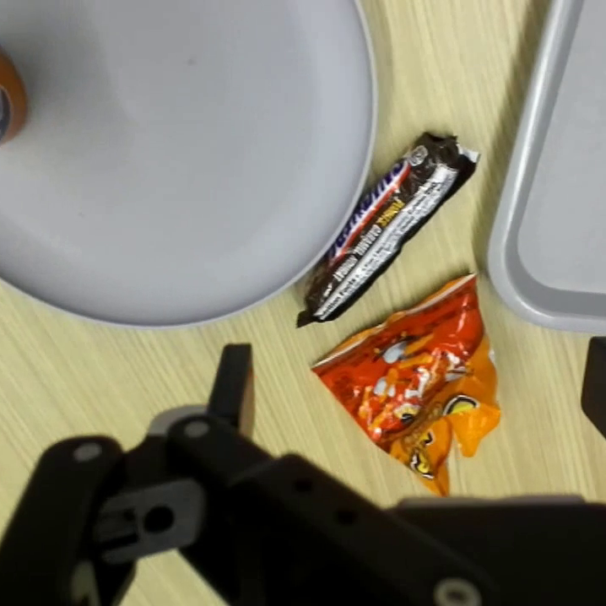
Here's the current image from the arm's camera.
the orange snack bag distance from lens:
37cm
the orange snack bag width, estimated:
9cm
